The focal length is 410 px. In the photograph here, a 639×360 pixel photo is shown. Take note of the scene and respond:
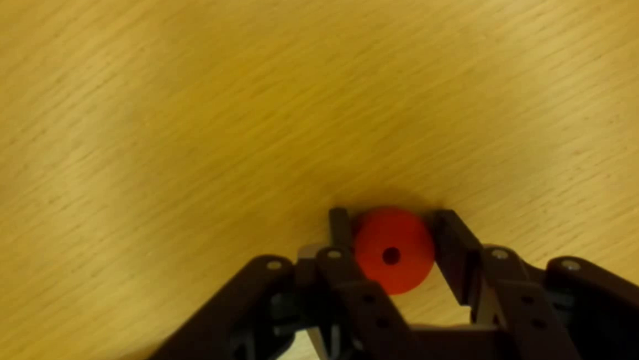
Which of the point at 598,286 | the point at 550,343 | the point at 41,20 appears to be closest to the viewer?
the point at 550,343

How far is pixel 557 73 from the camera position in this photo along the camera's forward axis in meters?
0.160

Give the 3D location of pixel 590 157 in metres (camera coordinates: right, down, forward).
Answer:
(0.112, -0.009, 0.168)

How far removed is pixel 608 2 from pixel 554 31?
2.2 cm

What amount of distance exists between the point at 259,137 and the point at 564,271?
114 millimetres

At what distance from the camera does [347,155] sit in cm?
16.7

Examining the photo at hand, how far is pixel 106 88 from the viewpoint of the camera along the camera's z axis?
0.525 ft

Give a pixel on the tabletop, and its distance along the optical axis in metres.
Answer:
(185, 116), 0.163 metres

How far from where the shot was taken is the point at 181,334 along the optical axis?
0.091 meters

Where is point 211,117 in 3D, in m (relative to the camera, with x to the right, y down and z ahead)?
(-0.043, -0.025, 0.163)

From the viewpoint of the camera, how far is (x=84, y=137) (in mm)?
164

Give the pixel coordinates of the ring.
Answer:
(407, 249)

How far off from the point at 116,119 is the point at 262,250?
80mm

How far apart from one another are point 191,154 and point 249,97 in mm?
33

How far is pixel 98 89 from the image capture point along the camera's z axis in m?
0.160

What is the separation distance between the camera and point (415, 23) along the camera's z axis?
6.12 inches

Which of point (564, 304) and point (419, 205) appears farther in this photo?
point (419, 205)

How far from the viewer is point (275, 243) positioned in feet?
0.575

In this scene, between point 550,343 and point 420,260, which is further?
point 420,260
